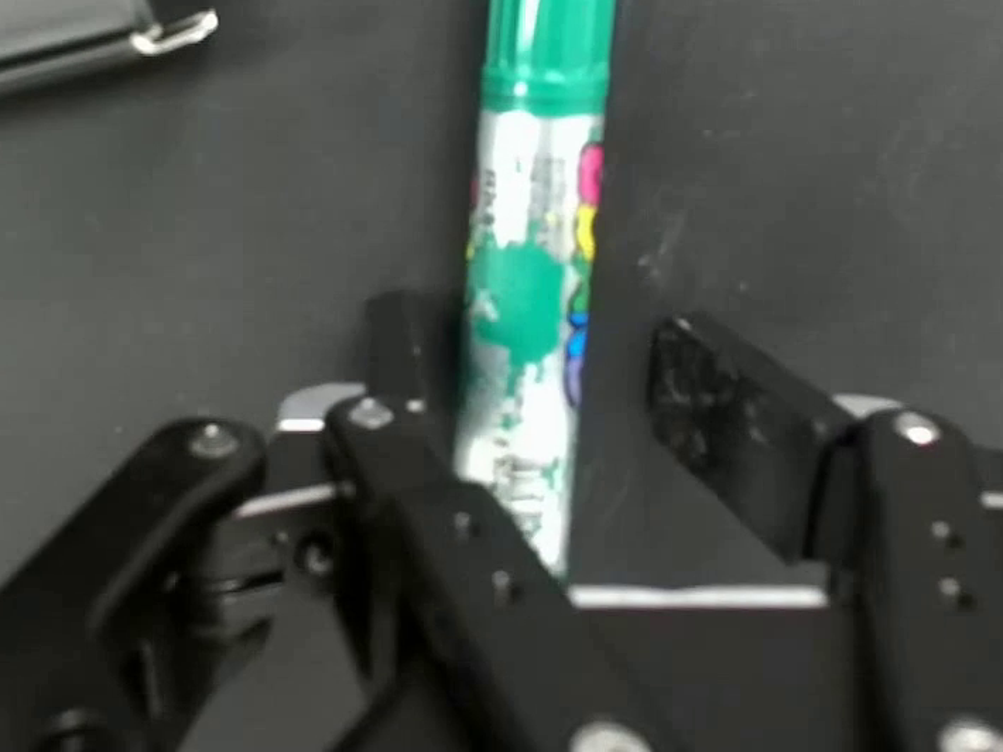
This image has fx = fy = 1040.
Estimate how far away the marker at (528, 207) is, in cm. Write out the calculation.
Actual size ~ 1.7 cm
Edges: (474, 203), (595, 214)
Size in the image = sqrt((595 - 474)**2 + (214 - 203)**2) = 121 px
Distance = focal length * actual size / size in the image = 1040 * 1.7 / 121 = 14.6 cm
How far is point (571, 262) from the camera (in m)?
0.15
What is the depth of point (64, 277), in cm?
17.1
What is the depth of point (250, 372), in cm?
17.4
